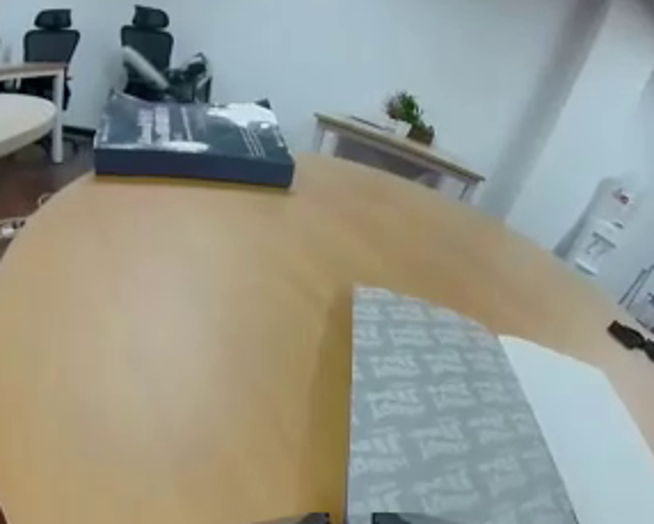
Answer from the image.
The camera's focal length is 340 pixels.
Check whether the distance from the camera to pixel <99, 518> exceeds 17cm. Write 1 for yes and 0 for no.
0
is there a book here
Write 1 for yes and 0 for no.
1
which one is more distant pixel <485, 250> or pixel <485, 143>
pixel <485, 143>
